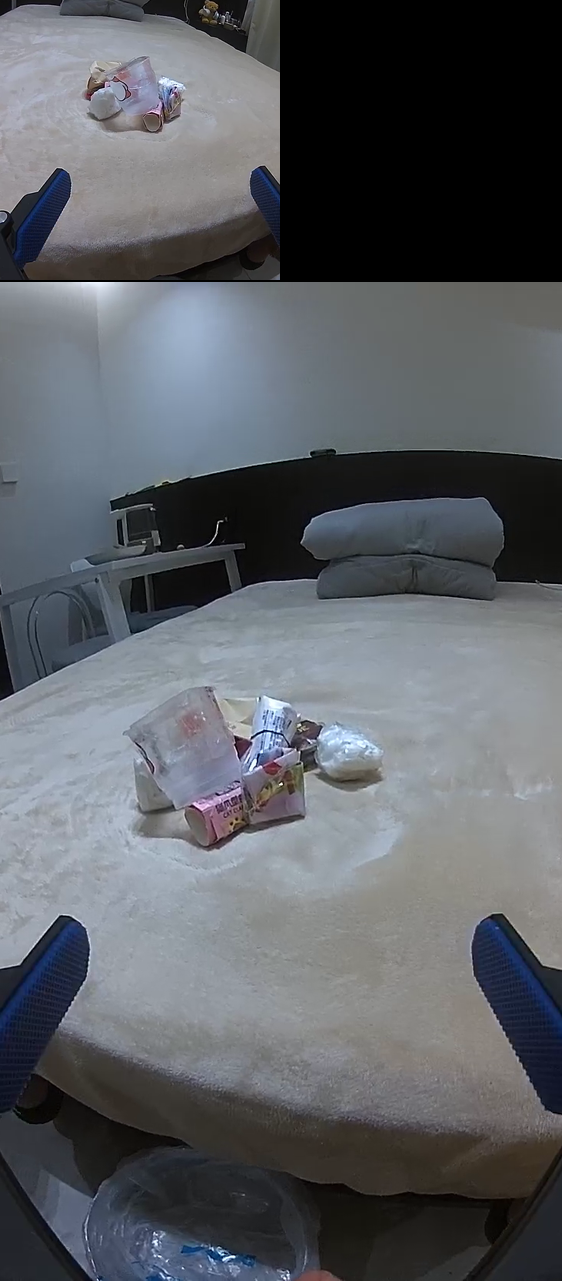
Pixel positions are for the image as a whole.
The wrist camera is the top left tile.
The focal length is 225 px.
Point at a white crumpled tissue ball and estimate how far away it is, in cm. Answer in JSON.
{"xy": [105, 105], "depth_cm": 34.0}
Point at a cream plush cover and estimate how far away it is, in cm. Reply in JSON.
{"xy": [15, 92], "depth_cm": 35.1}
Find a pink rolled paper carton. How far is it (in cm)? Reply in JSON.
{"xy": [153, 121], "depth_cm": 33.9}
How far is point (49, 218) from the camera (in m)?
0.085
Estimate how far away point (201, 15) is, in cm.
215.7
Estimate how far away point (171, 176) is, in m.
0.286
